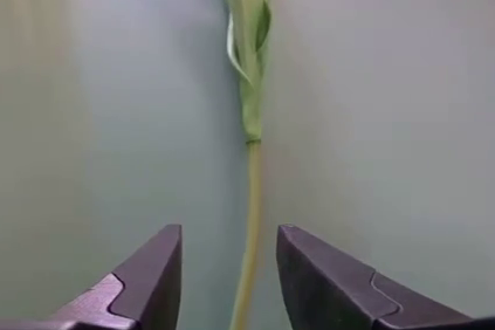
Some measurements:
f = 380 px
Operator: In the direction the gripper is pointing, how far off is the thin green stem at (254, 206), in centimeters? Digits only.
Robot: 3.2
